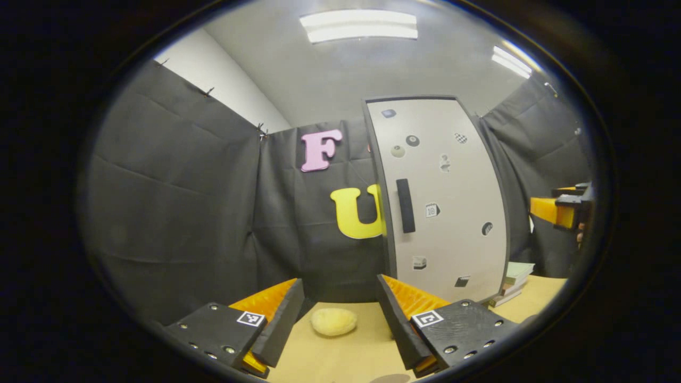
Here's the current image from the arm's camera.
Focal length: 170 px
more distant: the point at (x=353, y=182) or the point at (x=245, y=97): The point at (x=245, y=97)
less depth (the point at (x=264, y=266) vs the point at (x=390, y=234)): The point at (x=390, y=234)
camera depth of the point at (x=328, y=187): 1.01 meters
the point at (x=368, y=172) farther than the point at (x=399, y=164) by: 0.55 meters
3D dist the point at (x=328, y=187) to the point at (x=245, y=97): 1.67 meters
